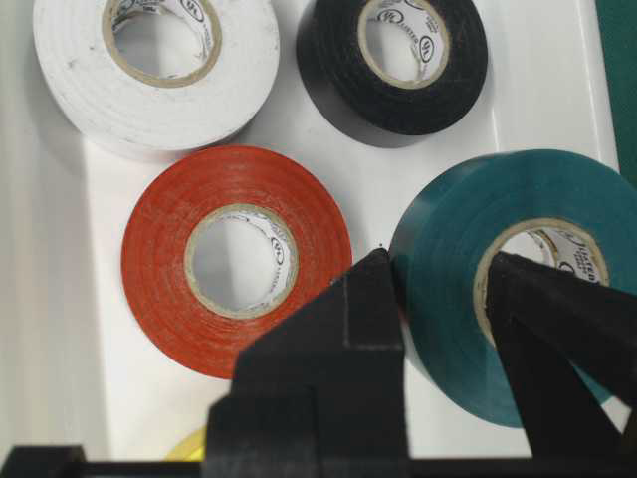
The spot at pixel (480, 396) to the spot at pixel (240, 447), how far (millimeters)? about 97 mm
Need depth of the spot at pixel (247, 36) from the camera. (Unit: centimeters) about 22.3 cm
